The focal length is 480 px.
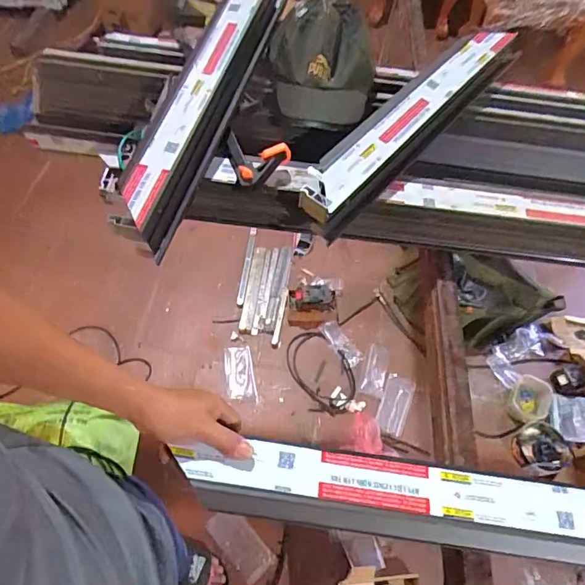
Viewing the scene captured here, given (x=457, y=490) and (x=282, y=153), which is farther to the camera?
(x=282, y=153)

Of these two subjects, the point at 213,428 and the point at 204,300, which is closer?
the point at 213,428

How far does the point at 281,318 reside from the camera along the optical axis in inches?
63.44

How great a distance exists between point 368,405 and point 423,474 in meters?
0.963

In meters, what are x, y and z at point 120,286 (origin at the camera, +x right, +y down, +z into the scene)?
(-0.615, -0.023, 1.702)

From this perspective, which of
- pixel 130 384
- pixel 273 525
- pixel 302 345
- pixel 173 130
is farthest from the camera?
pixel 302 345

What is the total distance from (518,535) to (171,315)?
125.8 cm

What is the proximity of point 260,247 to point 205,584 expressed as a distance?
107.6 cm

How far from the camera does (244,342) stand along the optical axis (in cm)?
154.9

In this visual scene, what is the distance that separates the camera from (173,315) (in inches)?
61.94

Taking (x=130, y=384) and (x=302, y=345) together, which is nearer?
(x=130, y=384)

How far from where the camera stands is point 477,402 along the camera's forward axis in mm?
1547

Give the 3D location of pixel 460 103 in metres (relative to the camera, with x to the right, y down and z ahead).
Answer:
(0.281, -0.315, 0.795)

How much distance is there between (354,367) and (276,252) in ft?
1.657

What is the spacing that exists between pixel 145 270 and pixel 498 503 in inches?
59.60

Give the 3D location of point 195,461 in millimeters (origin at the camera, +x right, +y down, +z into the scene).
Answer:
(-106, 183, 516)

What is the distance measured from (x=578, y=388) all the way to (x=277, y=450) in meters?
1.400

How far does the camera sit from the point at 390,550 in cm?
125.2

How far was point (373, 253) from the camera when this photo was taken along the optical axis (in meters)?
1.712

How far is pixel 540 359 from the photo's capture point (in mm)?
1619

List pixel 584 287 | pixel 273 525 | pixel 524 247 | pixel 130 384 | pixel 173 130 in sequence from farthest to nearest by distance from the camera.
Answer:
1. pixel 584 287
2. pixel 273 525
3. pixel 524 247
4. pixel 173 130
5. pixel 130 384

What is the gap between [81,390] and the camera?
0.479 meters

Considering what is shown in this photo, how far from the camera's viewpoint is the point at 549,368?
1.603 meters
